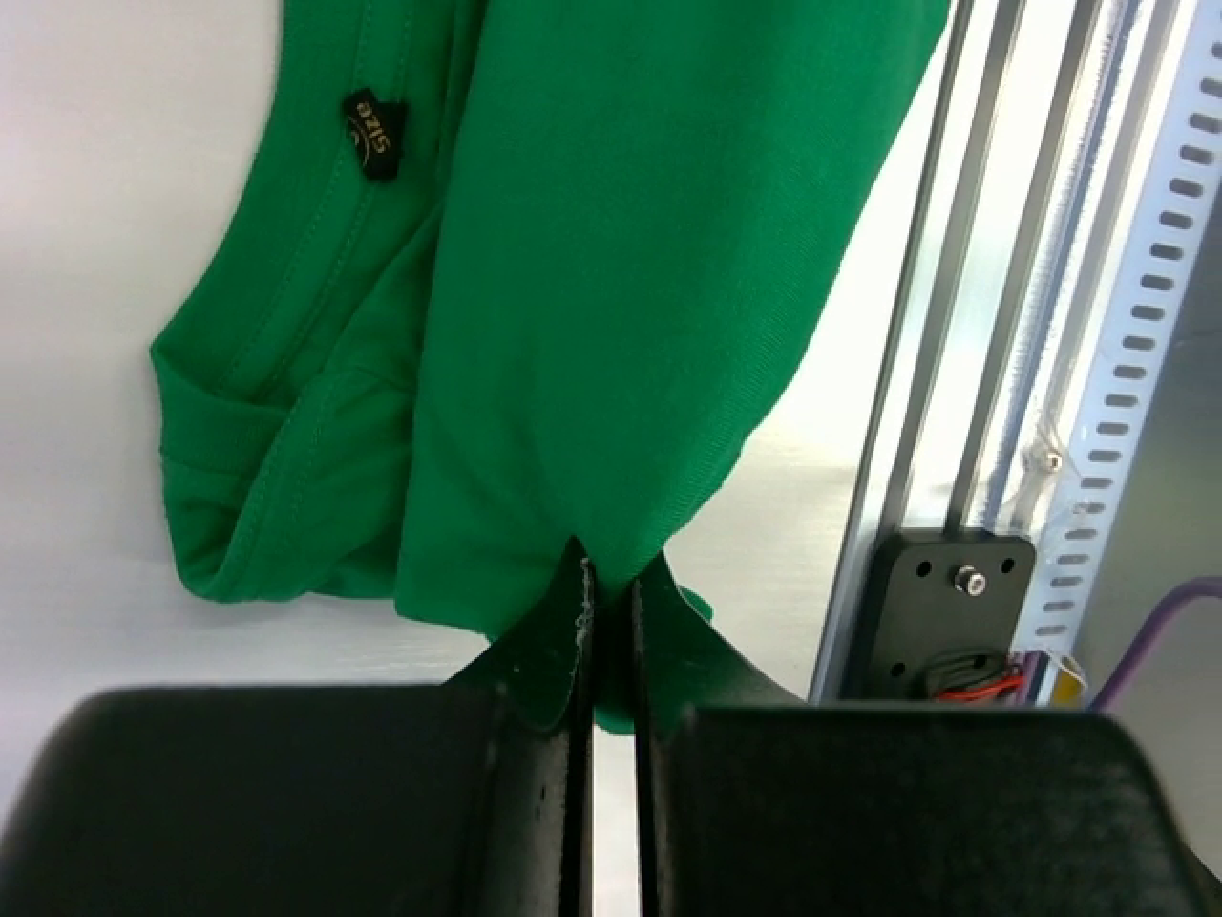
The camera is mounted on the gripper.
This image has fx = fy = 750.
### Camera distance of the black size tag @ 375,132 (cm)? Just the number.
16.9

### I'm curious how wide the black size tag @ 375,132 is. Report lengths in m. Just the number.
0.011

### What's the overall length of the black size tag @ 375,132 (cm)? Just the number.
1.7

